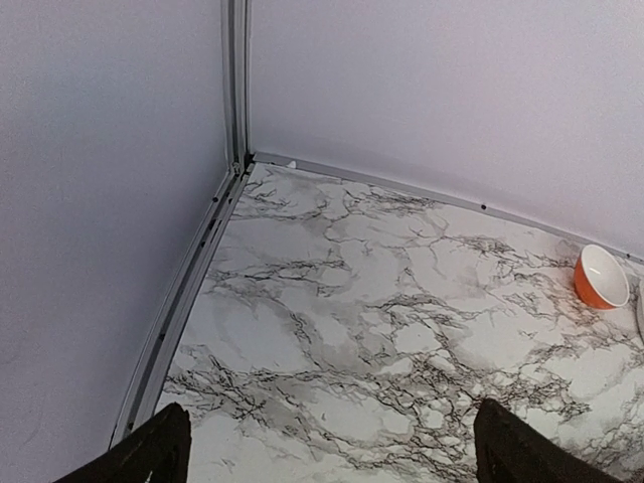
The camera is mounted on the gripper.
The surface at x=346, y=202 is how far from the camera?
Somewhere near 0.500 metres.
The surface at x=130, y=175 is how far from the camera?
Somewhere near 0.285 metres.
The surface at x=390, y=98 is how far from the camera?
Somewhere near 0.450 metres.
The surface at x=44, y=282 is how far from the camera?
Somewhere near 0.192 metres.
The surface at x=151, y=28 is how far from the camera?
Somewhere near 0.241 metres.
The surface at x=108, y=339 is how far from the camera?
Somewhere near 0.290 metres.
